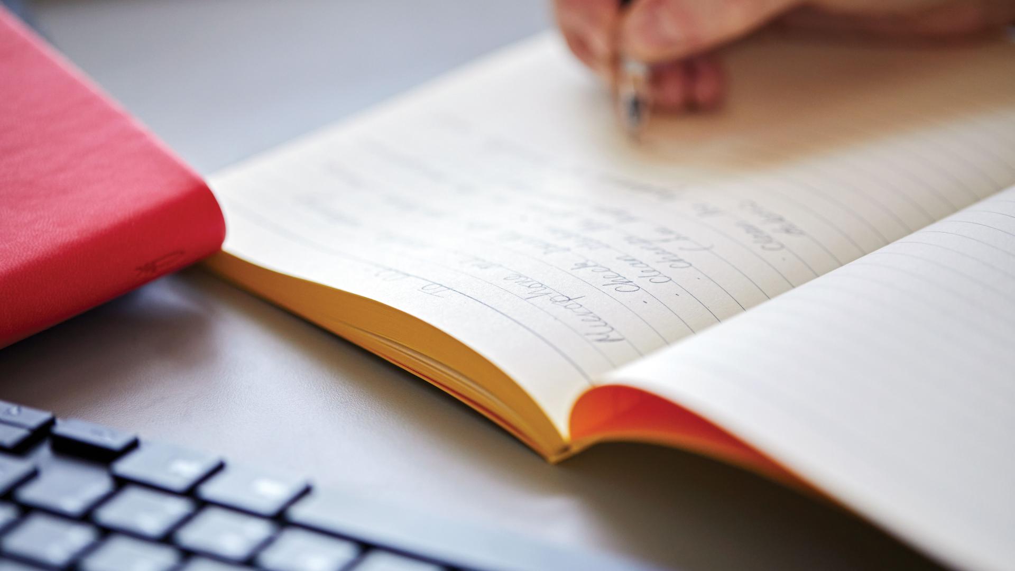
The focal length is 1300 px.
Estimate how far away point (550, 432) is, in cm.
21.9
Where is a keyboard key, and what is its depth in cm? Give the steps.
Pixel: (252, 491)
Endpoints: (198, 488), (304, 493)
Apparent size = sqrt((304 - 198)**2 + (493 - 488)**2) = 106 px
Real size ~ 1.7 cm
Depth = focal length * real size / apparent size = 1300 * 1.7 / 106 = 20.8 cm
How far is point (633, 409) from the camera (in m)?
0.218
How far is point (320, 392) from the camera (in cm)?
23.9
